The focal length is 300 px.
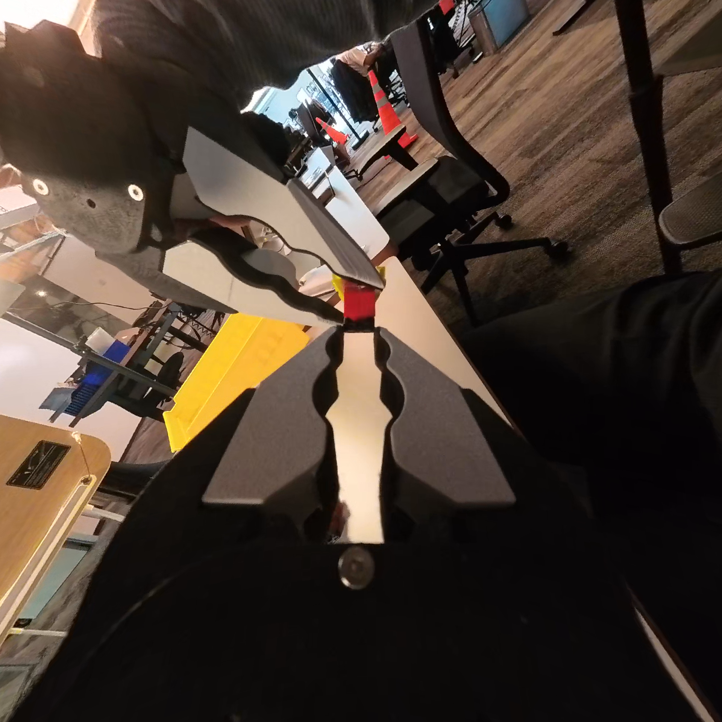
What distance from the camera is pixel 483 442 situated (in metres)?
0.078

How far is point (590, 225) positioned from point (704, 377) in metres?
1.177

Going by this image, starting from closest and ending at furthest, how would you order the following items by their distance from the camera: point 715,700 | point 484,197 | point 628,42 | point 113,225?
point 113,225
point 715,700
point 628,42
point 484,197

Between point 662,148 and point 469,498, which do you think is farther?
point 662,148

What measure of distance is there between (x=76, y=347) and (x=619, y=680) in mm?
1099

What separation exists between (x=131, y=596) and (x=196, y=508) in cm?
1.6

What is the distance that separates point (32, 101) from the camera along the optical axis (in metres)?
0.113

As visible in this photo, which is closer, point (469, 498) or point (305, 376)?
point (469, 498)

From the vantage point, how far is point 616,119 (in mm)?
1321

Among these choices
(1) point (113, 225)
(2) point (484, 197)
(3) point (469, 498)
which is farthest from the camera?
(2) point (484, 197)

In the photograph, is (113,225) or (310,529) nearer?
(113,225)

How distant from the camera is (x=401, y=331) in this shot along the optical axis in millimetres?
413

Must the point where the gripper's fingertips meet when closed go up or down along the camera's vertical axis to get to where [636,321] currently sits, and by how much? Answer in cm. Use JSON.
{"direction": "up", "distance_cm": 2.4}

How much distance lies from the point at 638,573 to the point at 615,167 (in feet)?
5.078

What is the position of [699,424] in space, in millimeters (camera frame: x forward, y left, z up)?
(241, -270, -50)

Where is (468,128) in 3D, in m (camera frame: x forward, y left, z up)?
(2.403, -0.855, 1.848)

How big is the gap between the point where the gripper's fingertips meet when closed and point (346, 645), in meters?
0.123

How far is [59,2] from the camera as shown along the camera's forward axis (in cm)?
350.2

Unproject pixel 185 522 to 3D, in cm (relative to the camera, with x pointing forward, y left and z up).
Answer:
(6.0, 3.5, -3.2)

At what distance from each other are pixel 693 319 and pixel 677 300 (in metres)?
0.040

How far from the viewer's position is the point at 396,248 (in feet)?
1.958

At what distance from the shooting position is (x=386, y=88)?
426.5cm

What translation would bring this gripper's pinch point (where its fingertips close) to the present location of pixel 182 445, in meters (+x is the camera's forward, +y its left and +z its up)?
(0.338, 0.289, -0.152)

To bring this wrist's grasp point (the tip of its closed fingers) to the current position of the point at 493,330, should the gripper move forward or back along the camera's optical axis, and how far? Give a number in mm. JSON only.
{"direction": "forward", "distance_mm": 274}

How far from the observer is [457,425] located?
0.271 ft

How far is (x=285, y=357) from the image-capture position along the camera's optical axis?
22.00 inches

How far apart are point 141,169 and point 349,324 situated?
0.107 metres
